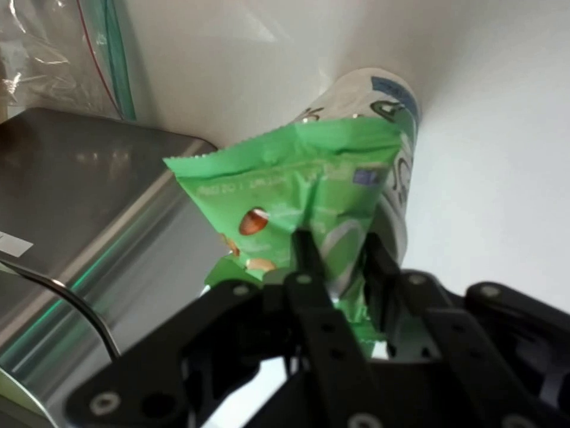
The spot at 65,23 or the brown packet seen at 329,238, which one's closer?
I can't answer that: there isn't a brown packet in the photo.
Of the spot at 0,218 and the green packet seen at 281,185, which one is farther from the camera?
The spot at 0,218.
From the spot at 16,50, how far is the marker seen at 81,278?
This photo doesn't show any marker.
